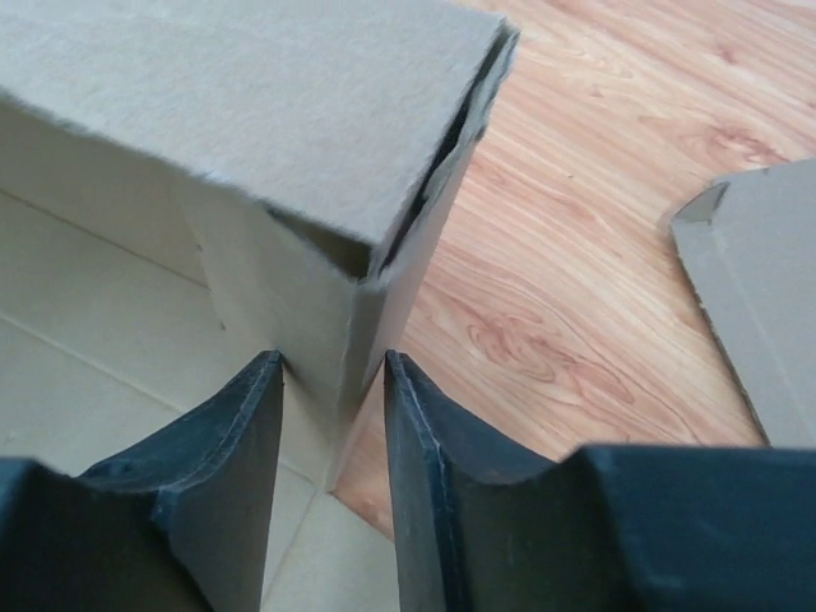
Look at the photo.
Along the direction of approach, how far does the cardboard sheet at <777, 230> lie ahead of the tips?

Estimated 0.132 m.

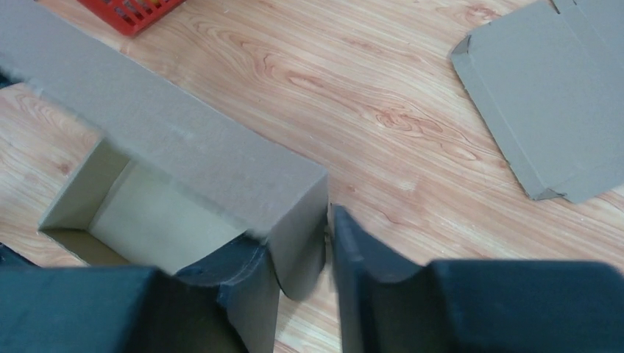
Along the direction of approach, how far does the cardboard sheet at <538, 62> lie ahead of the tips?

Estimated 0.281 m.

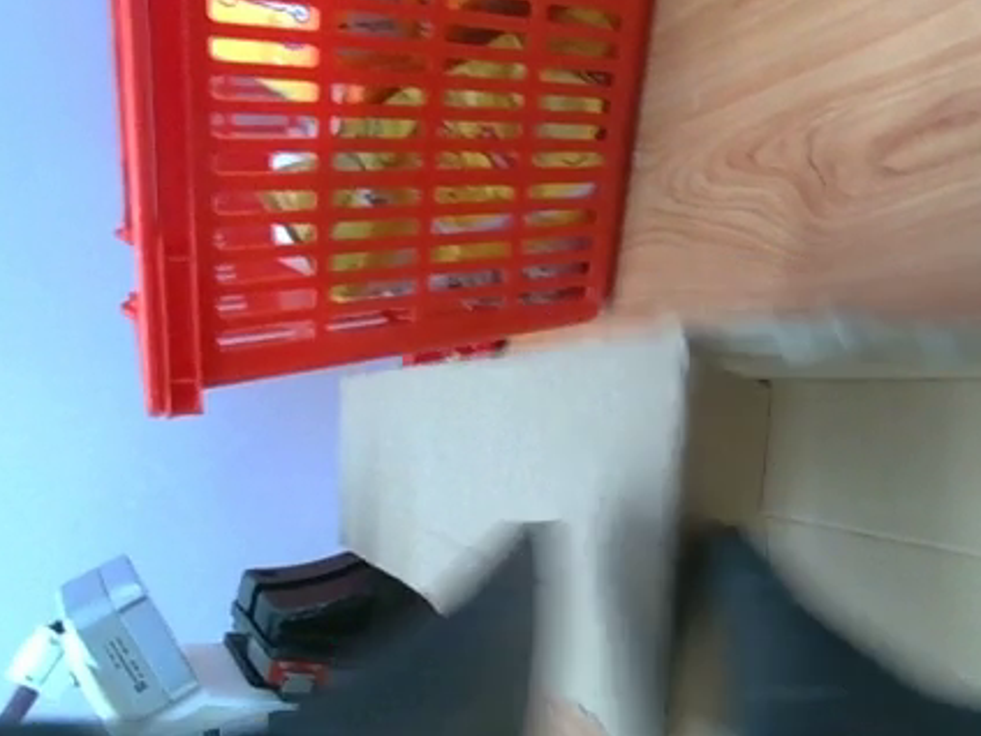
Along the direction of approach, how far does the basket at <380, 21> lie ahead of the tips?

Estimated 0.320 m.

